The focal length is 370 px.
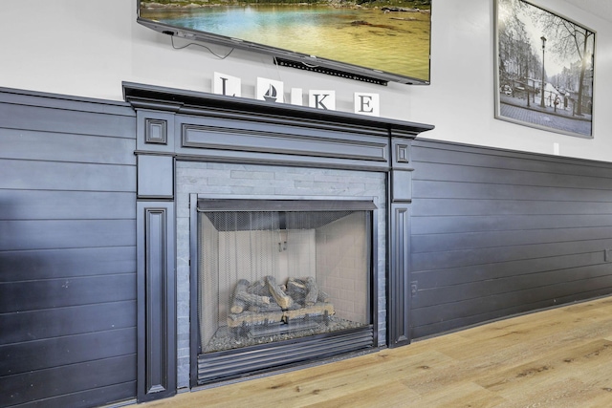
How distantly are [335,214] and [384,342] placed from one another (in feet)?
3.02

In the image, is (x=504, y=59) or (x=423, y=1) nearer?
(x=423, y=1)

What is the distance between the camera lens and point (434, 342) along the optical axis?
2.55 m

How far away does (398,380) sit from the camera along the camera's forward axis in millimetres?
1969

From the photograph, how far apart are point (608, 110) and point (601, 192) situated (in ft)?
3.03

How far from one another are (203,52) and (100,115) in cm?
63

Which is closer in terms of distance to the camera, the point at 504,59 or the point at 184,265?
the point at 184,265

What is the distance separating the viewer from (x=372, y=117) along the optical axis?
219 cm

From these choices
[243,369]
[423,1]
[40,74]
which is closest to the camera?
[40,74]

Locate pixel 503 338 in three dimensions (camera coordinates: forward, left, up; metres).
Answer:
(2.61, -1.40, -0.96)

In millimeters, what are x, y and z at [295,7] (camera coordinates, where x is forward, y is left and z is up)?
(2100, 63, 1126)

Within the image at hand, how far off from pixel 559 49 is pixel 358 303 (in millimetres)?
3159

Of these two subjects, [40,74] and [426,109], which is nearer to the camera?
[40,74]

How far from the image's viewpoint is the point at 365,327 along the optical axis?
2.35 meters

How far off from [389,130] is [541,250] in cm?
201

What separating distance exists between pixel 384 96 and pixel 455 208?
1006 mm

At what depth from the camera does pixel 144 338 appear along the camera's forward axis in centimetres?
174

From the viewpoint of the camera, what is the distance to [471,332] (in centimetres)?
277

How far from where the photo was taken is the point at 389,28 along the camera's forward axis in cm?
239

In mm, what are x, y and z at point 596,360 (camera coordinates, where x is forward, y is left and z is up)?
(2217, -1752, -947)

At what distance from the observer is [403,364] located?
2.18 meters

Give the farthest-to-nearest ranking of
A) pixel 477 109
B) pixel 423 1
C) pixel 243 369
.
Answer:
pixel 477 109 → pixel 423 1 → pixel 243 369

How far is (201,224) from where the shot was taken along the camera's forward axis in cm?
191
